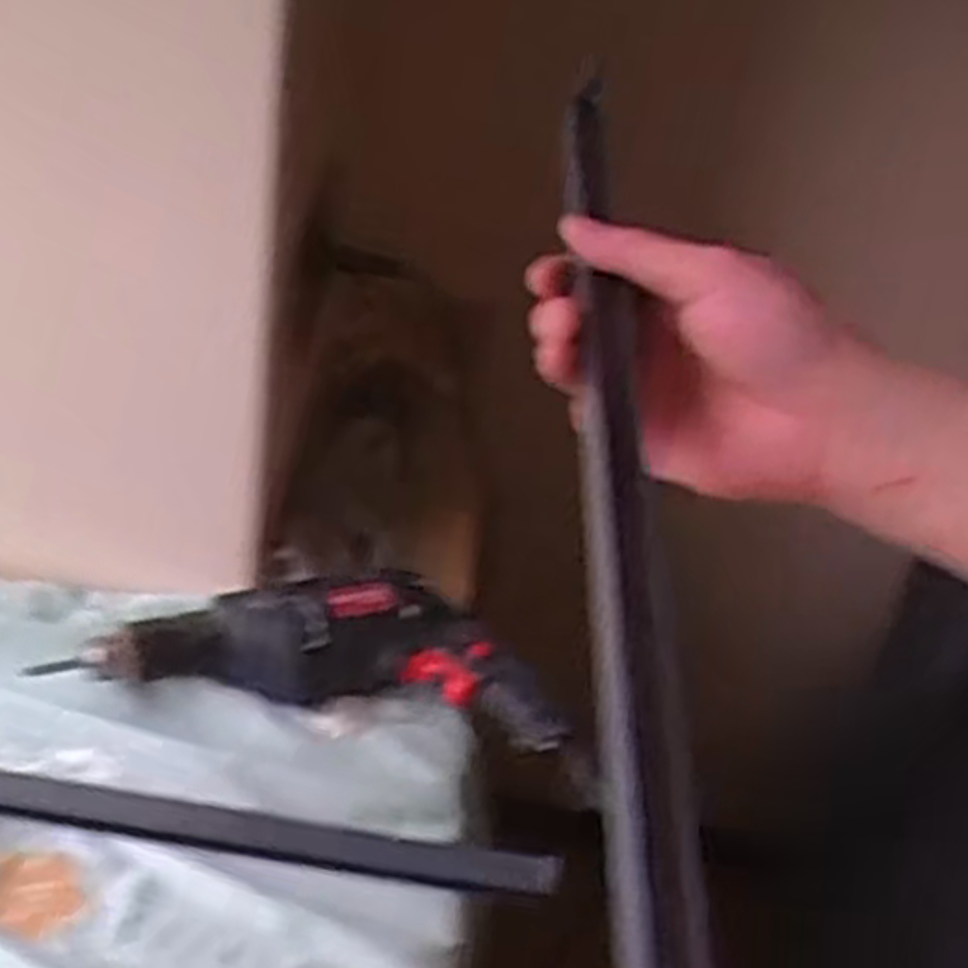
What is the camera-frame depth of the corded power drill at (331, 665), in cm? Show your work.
Edges: (27, 668), (599, 802)
Physical size across the view ≈ 40.1 cm
Apparent size = √((599 - 27)² + (802 - 668)²) = 587 px
Focal length ≈ 1280 px
Distance = focal length · physical size / apparent size = 1280 · 40.1 / 587 = 87.4 cm
